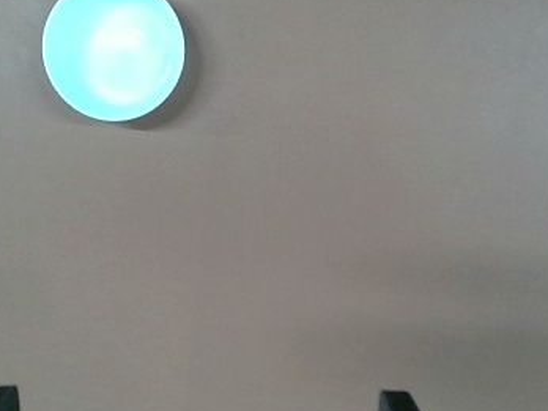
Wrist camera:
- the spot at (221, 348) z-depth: 59 centimeters.
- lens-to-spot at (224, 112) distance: 55 centimeters.
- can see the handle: No.
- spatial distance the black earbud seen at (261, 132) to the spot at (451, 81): Not in view.
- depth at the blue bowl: 53 centimeters.
